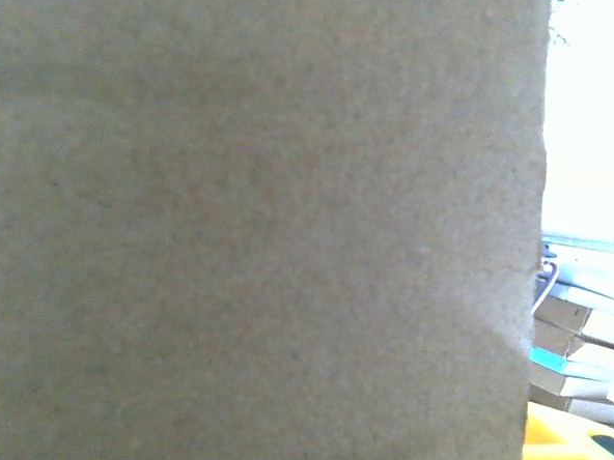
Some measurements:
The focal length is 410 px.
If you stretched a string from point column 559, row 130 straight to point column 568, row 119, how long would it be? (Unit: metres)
0.011 m

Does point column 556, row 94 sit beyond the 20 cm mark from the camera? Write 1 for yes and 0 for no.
0

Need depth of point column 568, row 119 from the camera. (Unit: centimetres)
13.8 cm

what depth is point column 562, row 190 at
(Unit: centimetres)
22.0 cm

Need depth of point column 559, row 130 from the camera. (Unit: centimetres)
14.8 cm

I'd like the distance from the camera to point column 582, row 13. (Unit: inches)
3.5 in

